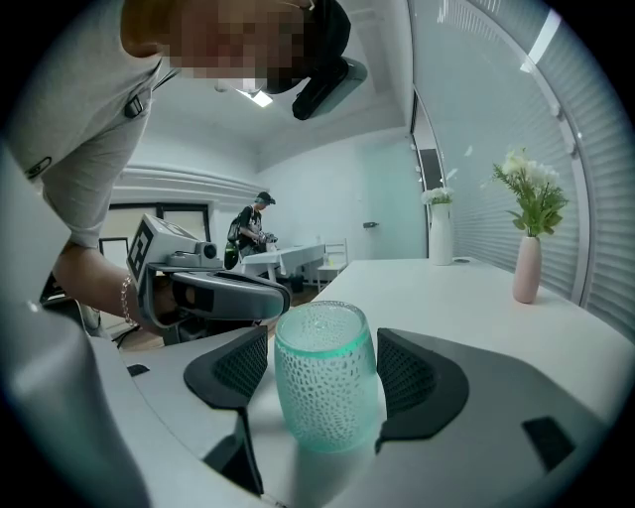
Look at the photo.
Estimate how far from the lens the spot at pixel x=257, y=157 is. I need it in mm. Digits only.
3019
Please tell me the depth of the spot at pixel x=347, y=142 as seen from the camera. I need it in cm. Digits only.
212.7
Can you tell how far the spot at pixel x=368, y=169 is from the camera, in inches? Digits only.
81.8
